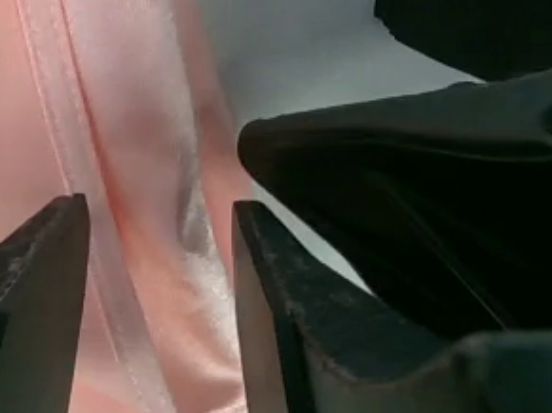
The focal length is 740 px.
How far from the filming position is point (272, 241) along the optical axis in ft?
0.41

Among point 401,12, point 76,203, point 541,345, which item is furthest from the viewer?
point 401,12

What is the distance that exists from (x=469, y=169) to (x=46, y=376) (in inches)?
3.02

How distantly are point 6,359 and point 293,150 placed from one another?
0.06 meters

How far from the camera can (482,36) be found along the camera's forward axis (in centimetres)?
16.5

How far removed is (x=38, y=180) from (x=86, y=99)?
0.03m

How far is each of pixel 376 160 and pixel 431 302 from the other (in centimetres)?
2.8

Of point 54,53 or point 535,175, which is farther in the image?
point 54,53

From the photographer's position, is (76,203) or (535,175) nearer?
(535,175)

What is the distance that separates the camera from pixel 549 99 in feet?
0.31

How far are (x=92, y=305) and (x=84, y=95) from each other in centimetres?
5.0

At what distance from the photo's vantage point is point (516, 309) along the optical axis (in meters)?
0.11

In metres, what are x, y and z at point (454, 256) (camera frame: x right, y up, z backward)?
(0.026, -0.007, -0.114)

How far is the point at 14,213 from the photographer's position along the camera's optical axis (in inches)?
6.65

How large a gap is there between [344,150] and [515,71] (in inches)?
2.57

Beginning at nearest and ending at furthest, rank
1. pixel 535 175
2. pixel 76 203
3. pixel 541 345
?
1. pixel 541 345
2. pixel 535 175
3. pixel 76 203

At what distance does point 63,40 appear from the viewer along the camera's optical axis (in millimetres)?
148

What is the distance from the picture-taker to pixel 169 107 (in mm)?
159

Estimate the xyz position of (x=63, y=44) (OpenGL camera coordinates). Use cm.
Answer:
(-4.4, 3.4, -14.8)

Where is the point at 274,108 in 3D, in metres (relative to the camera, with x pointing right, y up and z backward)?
(-0.001, 0.025, -0.188)

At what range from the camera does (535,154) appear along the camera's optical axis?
89mm

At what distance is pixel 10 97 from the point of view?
6.17 inches
